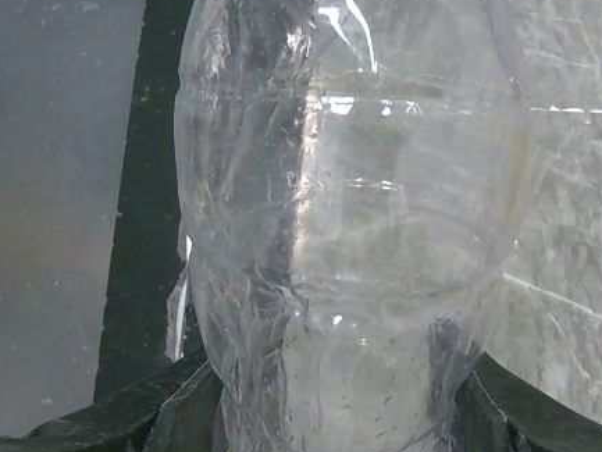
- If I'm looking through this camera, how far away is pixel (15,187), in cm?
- The depth is 40.1 cm.
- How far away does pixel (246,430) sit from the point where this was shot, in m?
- Looks like 0.121 m.
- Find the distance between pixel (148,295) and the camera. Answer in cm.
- Roughly 36.6 cm from the viewpoint.
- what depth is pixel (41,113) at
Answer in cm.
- That's 41.2 cm.
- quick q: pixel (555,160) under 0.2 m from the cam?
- Nope
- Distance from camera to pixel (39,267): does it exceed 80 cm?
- Nope
